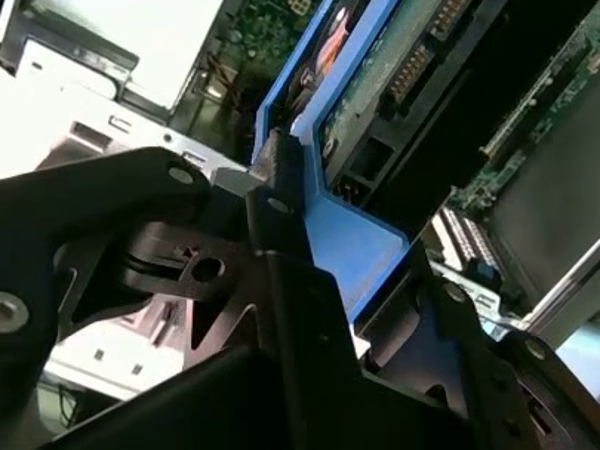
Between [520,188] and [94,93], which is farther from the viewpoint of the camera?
[520,188]

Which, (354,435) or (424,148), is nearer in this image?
(354,435)

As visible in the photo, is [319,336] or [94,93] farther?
[94,93]

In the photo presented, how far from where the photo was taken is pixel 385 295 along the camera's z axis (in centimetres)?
13.6

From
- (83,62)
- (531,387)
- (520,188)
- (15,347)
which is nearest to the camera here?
(15,347)

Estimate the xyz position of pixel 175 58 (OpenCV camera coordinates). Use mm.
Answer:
(-59, -78, 277)

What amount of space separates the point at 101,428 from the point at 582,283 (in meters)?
0.319

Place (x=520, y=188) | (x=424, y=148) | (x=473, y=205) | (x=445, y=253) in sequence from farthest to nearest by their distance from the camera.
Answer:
(x=473, y=205) → (x=520, y=188) → (x=445, y=253) → (x=424, y=148)

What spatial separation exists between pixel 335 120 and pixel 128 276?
7.5 cm

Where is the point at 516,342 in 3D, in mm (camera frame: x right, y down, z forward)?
(45, 24, 121)

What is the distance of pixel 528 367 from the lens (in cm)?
11.5

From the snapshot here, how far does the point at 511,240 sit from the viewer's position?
41.6 centimetres

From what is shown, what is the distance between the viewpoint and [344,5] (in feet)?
0.685

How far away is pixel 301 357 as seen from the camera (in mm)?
77

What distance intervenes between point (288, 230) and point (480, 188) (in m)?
0.387

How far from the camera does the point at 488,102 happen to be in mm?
129

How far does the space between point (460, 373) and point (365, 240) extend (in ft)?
0.137

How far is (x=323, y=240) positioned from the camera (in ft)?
0.428

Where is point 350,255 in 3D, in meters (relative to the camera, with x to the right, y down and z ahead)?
(0.011, 0.007, 0.133)

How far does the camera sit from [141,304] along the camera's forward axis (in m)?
0.104

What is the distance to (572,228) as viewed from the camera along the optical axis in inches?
13.75

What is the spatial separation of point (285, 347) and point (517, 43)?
85 millimetres

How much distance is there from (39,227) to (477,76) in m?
0.093
